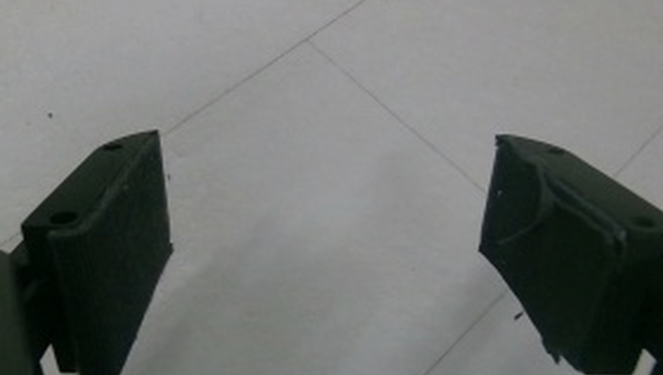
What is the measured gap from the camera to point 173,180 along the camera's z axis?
13.8 cm

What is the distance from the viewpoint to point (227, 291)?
4.89 inches

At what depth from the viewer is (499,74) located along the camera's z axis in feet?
0.55

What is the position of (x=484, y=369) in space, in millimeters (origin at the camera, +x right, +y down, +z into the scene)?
(36, 43, 122)

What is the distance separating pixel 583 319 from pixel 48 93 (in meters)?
0.15

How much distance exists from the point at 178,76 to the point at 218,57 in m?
0.01

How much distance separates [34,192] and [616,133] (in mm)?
168

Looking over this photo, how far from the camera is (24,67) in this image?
0.497 ft

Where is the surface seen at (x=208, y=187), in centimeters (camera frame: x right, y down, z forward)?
(-3.4, 0.0, 13.8)

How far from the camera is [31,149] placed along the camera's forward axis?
13.8cm

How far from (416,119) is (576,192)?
7.3 cm

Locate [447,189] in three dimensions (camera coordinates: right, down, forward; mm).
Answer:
(32, 1, 145)

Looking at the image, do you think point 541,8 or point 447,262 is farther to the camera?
point 541,8

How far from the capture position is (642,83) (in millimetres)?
170

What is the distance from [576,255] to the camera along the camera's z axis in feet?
0.28

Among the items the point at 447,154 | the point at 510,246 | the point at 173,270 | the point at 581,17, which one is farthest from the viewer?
the point at 581,17

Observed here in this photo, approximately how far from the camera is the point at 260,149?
14.5cm

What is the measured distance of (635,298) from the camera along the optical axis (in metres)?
0.08

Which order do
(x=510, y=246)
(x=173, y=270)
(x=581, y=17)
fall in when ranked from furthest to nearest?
(x=581, y=17), (x=173, y=270), (x=510, y=246)

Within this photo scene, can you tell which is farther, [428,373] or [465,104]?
[465,104]

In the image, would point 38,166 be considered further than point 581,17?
No

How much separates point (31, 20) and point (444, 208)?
0.464ft

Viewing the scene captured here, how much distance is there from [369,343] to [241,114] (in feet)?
0.24
